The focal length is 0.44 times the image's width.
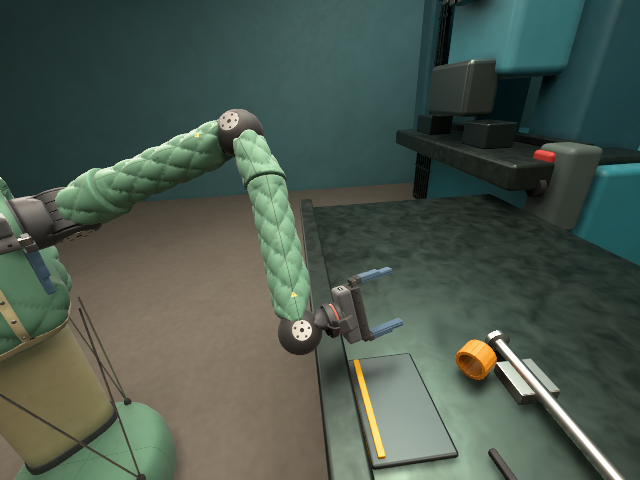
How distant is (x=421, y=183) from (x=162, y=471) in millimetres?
3027

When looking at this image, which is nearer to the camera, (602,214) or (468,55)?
(602,214)

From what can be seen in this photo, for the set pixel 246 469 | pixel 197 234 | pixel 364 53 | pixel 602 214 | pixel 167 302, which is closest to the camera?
pixel 246 469

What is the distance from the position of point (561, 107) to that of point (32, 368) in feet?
8.658

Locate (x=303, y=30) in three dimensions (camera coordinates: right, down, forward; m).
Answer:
(-0.221, -2.809, 3.926)

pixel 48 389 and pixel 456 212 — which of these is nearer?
pixel 48 389

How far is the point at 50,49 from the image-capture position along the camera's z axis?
12.319ft

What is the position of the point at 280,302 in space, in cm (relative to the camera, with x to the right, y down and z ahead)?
(-7.6, 12.0, 56.3)

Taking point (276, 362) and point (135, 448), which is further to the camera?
point (276, 362)

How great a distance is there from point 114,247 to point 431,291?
3511mm

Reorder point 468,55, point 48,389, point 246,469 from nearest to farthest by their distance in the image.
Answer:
point 48,389
point 246,469
point 468,55

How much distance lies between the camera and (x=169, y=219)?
394.3 cm

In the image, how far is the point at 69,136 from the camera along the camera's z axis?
13.799 feet

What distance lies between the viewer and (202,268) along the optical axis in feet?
9.016

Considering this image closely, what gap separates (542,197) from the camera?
144.1cm

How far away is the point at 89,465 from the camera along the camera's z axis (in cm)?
108.1

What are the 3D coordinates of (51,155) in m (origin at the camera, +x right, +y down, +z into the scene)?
(-3.935, -1.238, 4.291)

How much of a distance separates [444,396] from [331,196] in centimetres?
405.5

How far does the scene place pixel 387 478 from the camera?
47.0cm

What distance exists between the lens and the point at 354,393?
0.566 m

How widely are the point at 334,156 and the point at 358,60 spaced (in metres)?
1.357

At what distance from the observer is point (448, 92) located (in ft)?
6.093

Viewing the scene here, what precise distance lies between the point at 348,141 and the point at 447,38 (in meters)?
2.236
